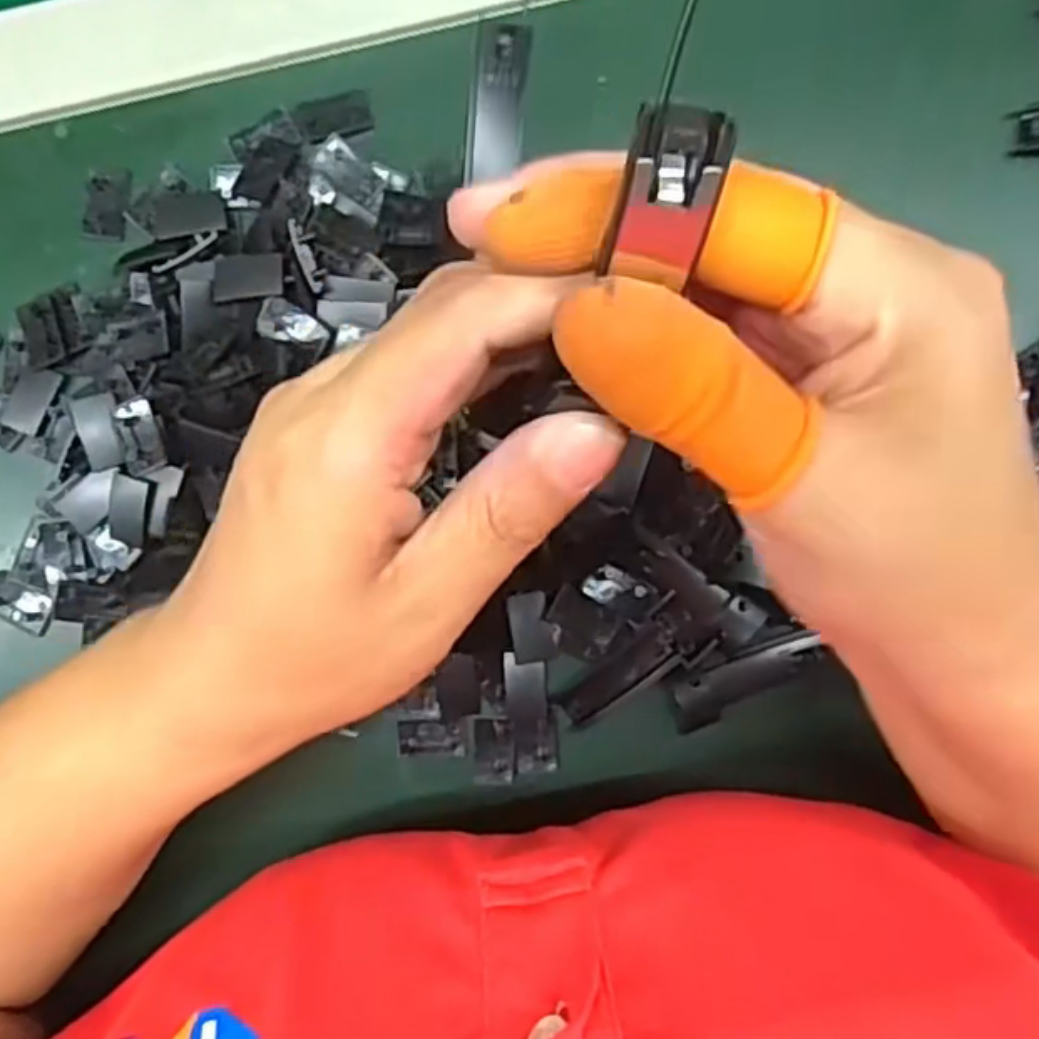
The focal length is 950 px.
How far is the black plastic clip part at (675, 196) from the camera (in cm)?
15.7
